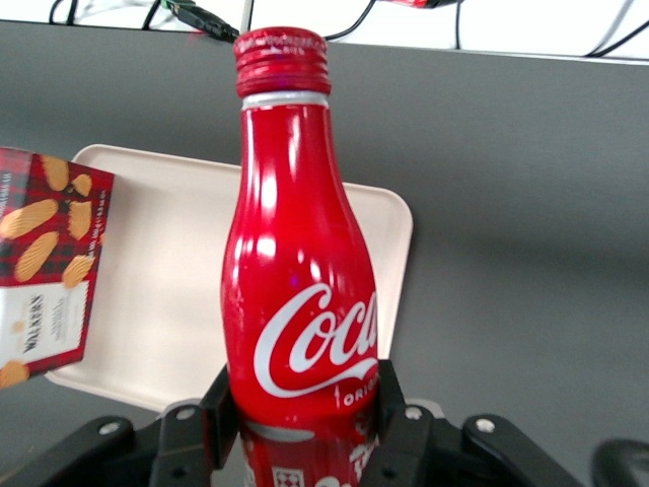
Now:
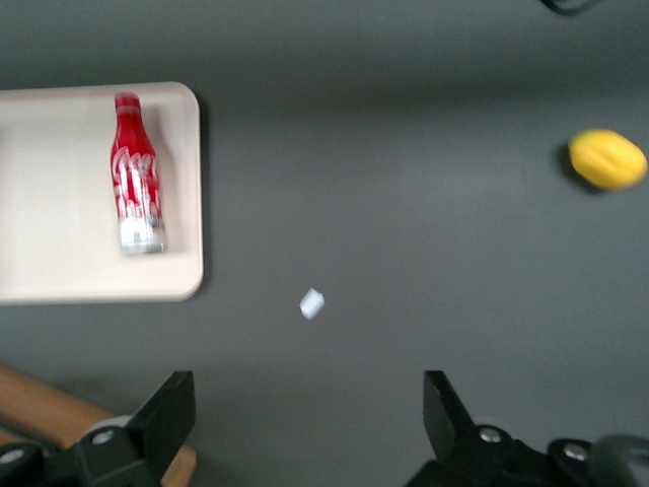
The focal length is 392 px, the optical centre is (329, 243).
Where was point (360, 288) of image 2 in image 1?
out of view
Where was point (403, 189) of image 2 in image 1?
out of view
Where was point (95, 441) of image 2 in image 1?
on the gripper
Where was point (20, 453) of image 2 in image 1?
on the gripper
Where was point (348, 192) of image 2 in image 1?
[595, 390]
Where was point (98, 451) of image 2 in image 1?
on the gripper
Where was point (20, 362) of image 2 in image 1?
out of view
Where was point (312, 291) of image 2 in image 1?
out of view
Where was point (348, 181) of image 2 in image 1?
[598, 375]
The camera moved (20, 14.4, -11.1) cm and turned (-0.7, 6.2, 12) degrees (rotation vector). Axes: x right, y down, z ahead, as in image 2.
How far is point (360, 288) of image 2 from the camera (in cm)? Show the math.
In image 1: out of view, so can't triangulate
Depth by eye ≈ 48.3 cm
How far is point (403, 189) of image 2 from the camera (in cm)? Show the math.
In image 1: out of view, so can't triangulate
Depth by eye ≈ 48.5 cm
